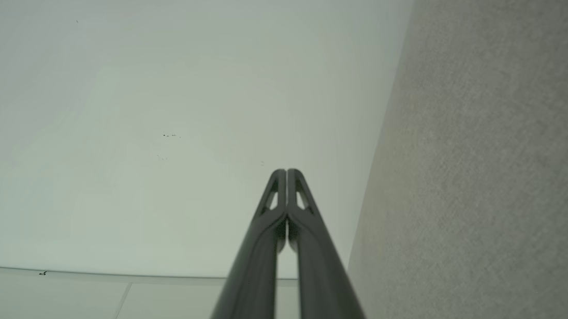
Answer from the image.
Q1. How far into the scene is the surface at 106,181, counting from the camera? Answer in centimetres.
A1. 82.3

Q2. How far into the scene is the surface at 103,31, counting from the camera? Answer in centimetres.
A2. 56.0

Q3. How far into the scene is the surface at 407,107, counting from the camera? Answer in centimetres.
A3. 31.4

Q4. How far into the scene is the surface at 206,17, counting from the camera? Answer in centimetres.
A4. 53.1

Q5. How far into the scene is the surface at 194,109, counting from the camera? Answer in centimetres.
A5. 66.1

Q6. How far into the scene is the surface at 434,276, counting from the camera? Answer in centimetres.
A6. 24.2

